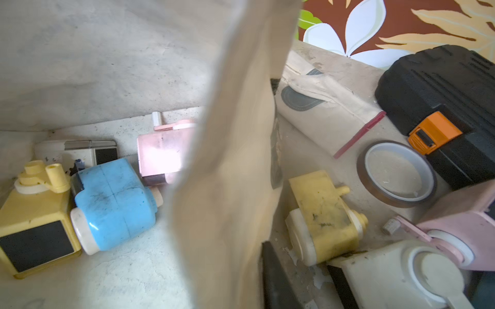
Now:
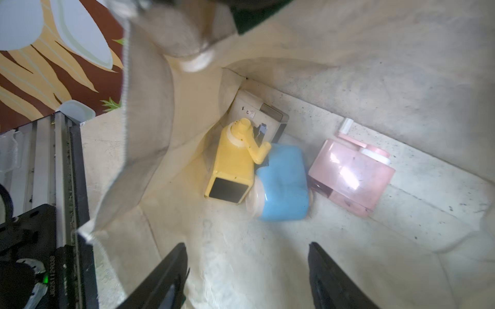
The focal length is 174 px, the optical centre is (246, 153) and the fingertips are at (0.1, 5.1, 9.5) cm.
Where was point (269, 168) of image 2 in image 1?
[86, 190]
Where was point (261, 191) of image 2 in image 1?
[80, 217]
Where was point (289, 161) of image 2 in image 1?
[111, 174]
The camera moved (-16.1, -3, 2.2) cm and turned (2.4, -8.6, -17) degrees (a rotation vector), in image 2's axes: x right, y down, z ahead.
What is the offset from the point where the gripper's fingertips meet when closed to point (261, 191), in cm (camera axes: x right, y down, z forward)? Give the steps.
Same point in image 1: (80, 217)
Lens distortion: small
With the camera's turn undone = (80, 217) rotated by (-2.4, 8.6, 17) degrees = (112, 175)
Parallax in x = 112 − 261 = -149 px
Pixels from centre = 112 − 246 = -134 px
Depth = (focal length × move right − pixels from centre × move ahead) / parallax = (174 × (-16.1) − (-134) × 2.2) / (-149) = (-2801.4 − (-294.8)) / (-149) = -2506.6 / (-149) = 16.8 cm
Right of the camera ≈ 1.5 cm
Down from the camera ≈ 3.4 cm
From the fingertips = (right, down, depth) − fingertips = (1.5, 3.4, 16.8) − (0.1, 5.1, 9.5) = (1.4, -1.7, 7.3) cm
Between the fingers? no
